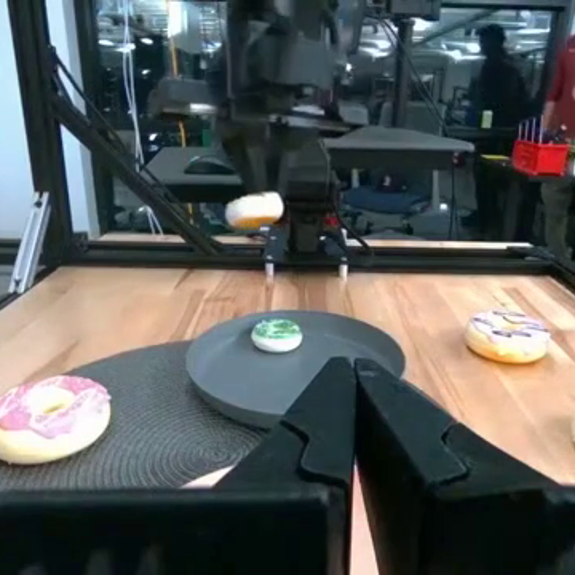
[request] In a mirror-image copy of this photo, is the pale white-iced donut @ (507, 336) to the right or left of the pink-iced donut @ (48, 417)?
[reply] Left
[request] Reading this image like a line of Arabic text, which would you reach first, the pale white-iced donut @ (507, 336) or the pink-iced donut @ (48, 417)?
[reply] The pale white-iced donut
